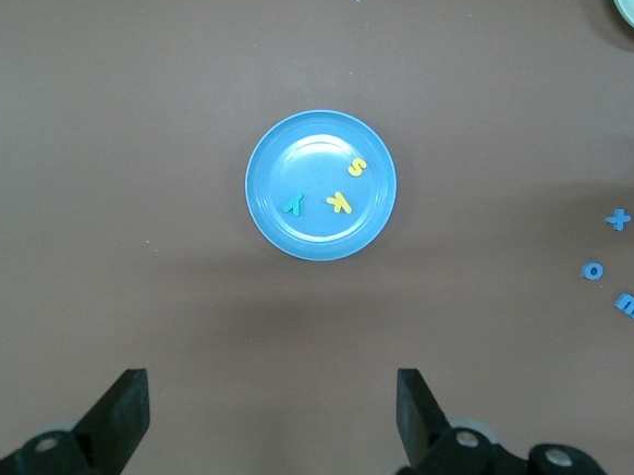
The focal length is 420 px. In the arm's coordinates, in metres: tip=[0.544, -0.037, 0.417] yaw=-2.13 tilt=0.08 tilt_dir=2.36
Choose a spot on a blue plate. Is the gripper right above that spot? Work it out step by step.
Blue plate: pixel (320, 185)
Going straight down, the gripper lands at: (298, 214)
Gap right in the picture ≈ 0.031 m
Gap up in the picture ≈ 0.037 m
Picture right, in the arm's axes = (cos(yaw), sin(yaw)) = (cos(-2.13), sin(-2.13)) = (-0.531, -0.848)
Picture up, in the arm's axes = (-sin(yaw), cos(yaw)) = (0.848, -0.531)
Move = gap right × picture right + gap up × picture up = 0.031 × (-0.531, -0.848) + 0.037 × (0.848, -0.531) = (0.015, -0.046) m
Goal = tip + move = (0.544, -0.037) + (0.015, -0.046) = (0.559, -0.083) m
Length of the move = √(0.015² + (-0.046)²) = 0.048 m
Lined up (within 0.02 m)? 0.048 ≥ 0.02, so no
